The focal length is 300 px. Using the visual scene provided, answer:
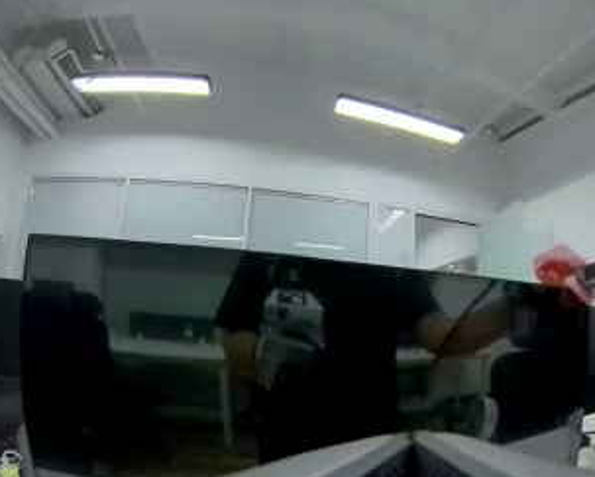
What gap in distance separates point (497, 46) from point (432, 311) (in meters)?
3.116

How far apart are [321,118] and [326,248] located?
139.7 centimetres

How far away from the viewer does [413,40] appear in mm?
2264

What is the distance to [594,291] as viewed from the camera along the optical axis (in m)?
0.238

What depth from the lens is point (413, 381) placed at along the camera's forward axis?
223mm

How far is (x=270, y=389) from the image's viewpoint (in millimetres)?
219

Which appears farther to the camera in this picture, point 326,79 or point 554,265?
point 326,79

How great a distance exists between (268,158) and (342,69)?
118.4cm

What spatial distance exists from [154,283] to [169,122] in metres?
3.259

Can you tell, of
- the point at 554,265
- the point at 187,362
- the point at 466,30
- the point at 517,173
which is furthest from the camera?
the point at 517,173

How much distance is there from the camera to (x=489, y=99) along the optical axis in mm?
2753

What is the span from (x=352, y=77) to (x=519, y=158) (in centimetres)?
218.2

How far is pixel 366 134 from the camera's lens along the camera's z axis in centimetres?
316.0

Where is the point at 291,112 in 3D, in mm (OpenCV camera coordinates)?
(-104, -1303, 3132)

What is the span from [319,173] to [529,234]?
212.8 cm

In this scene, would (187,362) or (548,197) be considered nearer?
(187,362)

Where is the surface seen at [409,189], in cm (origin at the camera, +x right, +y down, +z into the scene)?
(117.1, -56.4, 305.5)

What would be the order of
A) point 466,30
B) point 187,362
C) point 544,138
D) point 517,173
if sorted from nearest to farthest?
1. point 187,362
2. point 466,30
3. point 544,138
4. point 517,173

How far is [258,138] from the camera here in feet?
9.993

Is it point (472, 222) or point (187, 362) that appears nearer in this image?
point (187, 362)

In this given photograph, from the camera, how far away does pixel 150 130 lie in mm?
3003

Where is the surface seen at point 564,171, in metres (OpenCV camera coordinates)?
(2.595, -0.824, 2.200)

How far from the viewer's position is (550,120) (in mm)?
2473
